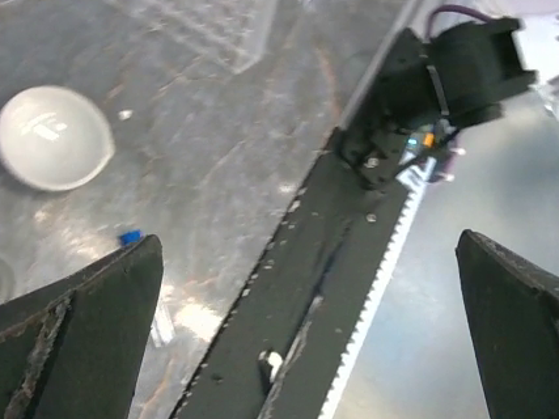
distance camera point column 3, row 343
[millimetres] 79 mm.
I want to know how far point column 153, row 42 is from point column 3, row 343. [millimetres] 352 mm.
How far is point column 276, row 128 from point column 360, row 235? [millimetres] 128 mm.
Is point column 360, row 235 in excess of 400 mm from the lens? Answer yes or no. Yes.
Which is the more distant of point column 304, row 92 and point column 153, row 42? Point column 304, row 92.
